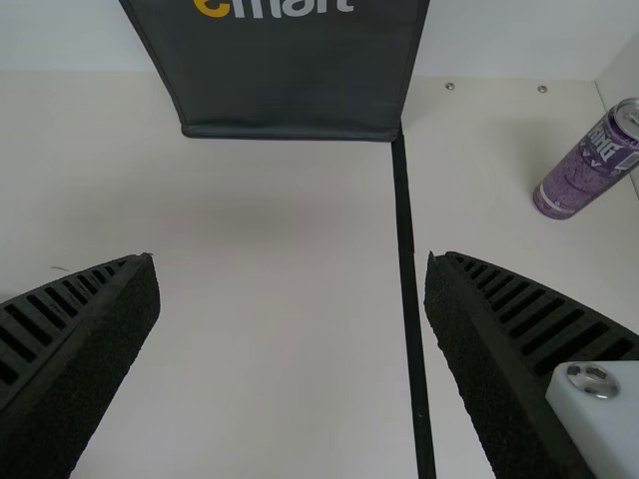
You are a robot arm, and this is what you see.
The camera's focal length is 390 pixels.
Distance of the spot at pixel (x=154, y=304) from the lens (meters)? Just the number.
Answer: 0.112
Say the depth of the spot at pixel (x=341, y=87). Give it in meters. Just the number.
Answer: 0.464
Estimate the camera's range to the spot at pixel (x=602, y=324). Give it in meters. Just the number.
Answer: 0.076
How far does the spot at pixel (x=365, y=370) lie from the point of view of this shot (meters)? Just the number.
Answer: 0.416
